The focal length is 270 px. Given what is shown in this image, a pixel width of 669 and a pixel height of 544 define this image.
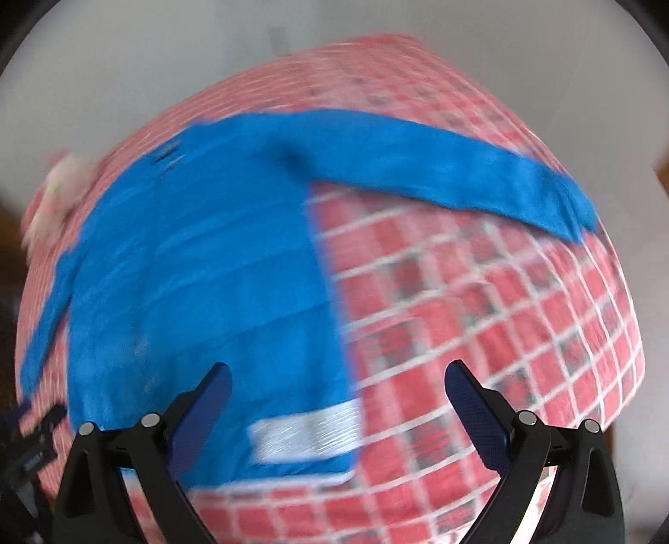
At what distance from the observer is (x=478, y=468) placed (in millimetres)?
167

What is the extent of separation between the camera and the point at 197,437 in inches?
2.83

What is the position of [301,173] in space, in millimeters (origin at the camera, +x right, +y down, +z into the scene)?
(-41, -120, 307)

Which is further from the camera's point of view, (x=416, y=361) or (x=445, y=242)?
(x=445, y=242)

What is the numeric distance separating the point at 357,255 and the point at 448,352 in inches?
5.21

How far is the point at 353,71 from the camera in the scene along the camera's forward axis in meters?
0.454

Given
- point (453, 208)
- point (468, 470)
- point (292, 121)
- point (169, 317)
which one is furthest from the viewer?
point (292, 121)

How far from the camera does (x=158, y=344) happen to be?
233mm

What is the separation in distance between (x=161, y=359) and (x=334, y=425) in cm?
19.1

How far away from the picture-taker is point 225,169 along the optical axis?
0.343 metres

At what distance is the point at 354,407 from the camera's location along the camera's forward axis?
18.7cm

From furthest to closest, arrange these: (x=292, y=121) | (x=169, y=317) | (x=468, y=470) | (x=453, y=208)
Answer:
(x=292, y=121)
(x=453, y=208)
(x=169, y=317)
(x=468, y=470)

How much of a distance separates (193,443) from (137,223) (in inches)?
16.05

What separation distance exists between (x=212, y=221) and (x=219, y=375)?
0.800 ft

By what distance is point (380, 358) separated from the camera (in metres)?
0.229

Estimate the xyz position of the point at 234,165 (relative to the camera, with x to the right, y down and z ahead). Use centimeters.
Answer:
(-14.3, -15.5, 34.2)

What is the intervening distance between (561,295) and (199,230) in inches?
17.11

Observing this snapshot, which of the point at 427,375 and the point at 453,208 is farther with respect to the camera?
the point at 453,208

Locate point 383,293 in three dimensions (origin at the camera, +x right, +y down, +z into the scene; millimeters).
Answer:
(48, 20, 253)

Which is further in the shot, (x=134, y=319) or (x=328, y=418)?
(x=134, y=319)

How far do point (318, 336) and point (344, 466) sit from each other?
4.50 inches

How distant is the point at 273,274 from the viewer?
0.817 ft

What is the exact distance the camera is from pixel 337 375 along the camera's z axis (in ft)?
0.660
